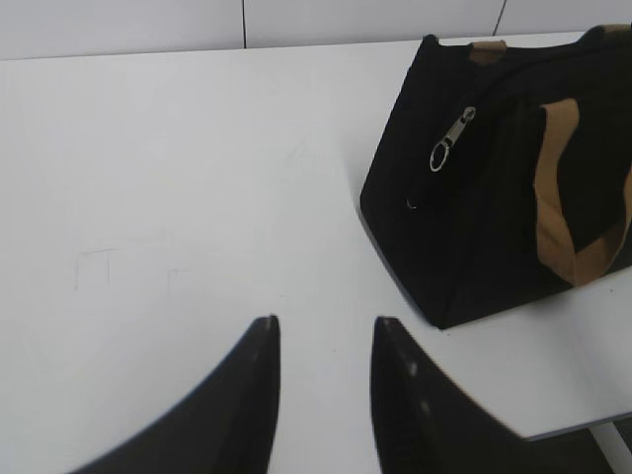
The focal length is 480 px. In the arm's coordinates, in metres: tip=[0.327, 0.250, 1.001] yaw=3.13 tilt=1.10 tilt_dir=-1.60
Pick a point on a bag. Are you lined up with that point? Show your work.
Bag: pixel (475, 218)
Going straight down, the gripper lands: below the picture
Error right in the picture: about 0.106 m
Error up in the picture: about 0.165 m
Picture right, in the arm's axes = (cos(yaw), sin(yaw)) = (cos(3.13), sin(3.13)) = (-1.000, 0.012)
Picture up, in the arm's axes = (-sin(yaw), cos(yaw)) = (-0.012, -1.000)
Move = error right * picture right + error up * picture up = 0.106 * (-1.000, 0.012) + 0.165 * (-0.012, -1.000) = (-0.108, -0.164) m
Goal = tip + move = (0.327, 0.250) + (-0.108, -0.164) = (0.219, 0.086) m
Distance to move = sqrt((-0.108)^2 + (-0.164)^2) = 0.196 m
Lined up (within 0.02 m)? 0.196 >= 0.02, so no
